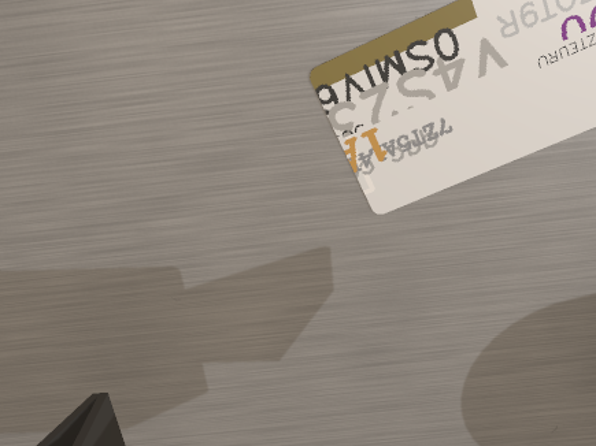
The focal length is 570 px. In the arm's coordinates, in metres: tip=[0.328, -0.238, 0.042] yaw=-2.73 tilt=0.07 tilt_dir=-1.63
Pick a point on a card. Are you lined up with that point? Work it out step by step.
Card: pixel (477, 82)
Going straight down, the gripper lands at: (355, 203)
Error right in the image ≈ 0.037 m
Error up in the image ≈ 0.040 m
Image right, in the arm's axes = (cos(yaw), sin(yaw)) = (cos(-2.73), sin(-2.73)) = (-0.916, -0.400)
Image up, in the arm's axes = (-sin(yaw), cos(yaw)) = (0.400, -0.916)
Move = error right × image right + error up × image up = 0.037 × (-0.916, -0.400) + 0.040 × (0.400, -0.916) = (-0.018, -0.051) m
Goal = tip + move = (0.328, -0.238) + (-0.018, -0.051) = (0.310, -0.289) m
Length of the move = √((-0.018)² + (-0.051)²) = 0.054 m
Lined up (within 0.02 m)? 0.054 ≥ 0.02, so no
